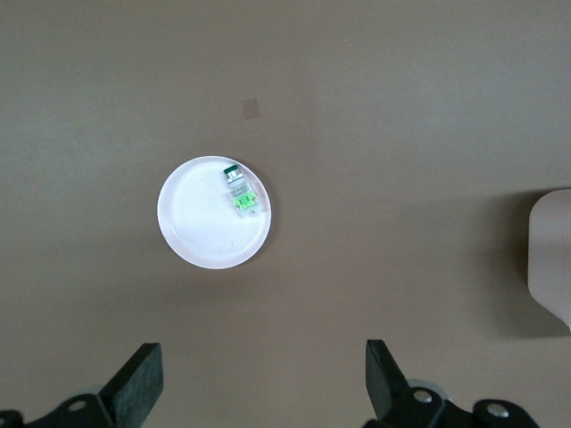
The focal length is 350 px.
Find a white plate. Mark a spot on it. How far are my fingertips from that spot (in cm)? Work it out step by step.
Where the fingertips would meet: at (266, 348), depth ≈ 16.4 cm
White plate: at (202, 227), depth ≈ 57.8 cm
Forward = object depth - fingertip depth = 57.8 - 16.4 = 41.4 cm
Right of the fingertips ≈ -13.2 cm
Down from the fingertips ≈ -4.6 cm
Total distance = √(forward² + right² + down²) = √(41.4² + (-13.2)² + (-4.6)²) = 43.7 cm
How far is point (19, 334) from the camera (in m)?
0.618
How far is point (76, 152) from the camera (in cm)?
56.6
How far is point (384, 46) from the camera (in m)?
0.528
